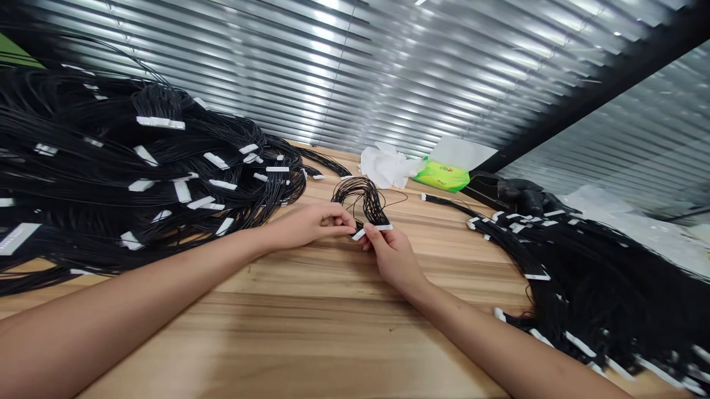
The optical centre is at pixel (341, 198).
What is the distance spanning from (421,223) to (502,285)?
6.94 inches

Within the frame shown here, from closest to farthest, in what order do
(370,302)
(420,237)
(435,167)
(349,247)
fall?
(370,302), (349,247), (420,237), (435,167)

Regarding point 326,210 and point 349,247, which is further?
point 349,247

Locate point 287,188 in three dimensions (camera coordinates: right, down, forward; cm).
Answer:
(-9.4, -2.4, 30.5)

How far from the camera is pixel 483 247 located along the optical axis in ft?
1.140

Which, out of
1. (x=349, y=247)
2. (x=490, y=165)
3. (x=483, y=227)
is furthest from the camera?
(x=490, y=165)

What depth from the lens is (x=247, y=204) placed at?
249mm

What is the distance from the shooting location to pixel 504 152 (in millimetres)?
526

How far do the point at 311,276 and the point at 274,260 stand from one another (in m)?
0.055

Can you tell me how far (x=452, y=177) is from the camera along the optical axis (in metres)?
0.463

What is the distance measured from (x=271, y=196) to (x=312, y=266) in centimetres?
14.2

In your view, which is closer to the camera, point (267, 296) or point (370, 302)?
point (267, 296)

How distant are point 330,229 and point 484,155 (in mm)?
452

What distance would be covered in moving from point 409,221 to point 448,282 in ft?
0.462

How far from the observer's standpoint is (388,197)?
1.244ft

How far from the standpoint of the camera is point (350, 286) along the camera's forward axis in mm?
223

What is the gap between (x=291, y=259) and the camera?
9.17 inches

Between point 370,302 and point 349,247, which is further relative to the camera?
point 349,247

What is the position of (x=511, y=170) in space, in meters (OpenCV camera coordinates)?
(0.626, -0.136, 0.640)

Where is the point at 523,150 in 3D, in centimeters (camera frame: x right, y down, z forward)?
(52.0, -18.1, 49.7)

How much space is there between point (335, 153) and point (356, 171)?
0.341ft

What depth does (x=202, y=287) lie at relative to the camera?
16.6cm

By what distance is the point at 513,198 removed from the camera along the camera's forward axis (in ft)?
1.668
